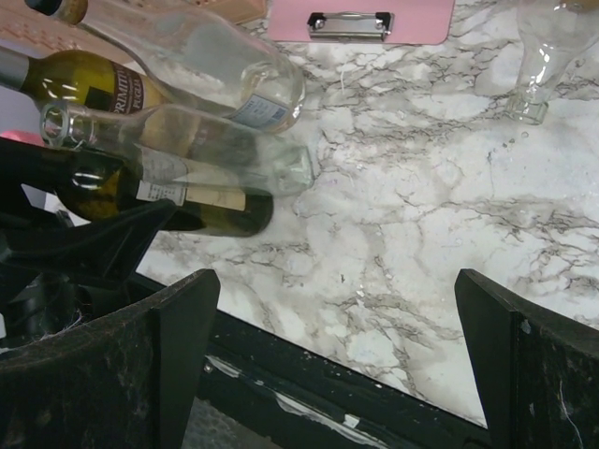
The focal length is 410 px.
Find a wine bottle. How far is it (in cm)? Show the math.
Location: (191, 149)
Endpoints: (174, 183), (181, 106)
Size in the image = √((181 - 174)² + (183 - 106)²) = 77 px
True size ≈ 6.4 cm
Distance from the camera = focal length · true size / size in the image = 410 · 6.4 / 77 = 34.1 cm
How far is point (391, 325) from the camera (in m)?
0.419
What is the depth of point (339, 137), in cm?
44.5
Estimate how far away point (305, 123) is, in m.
0.463
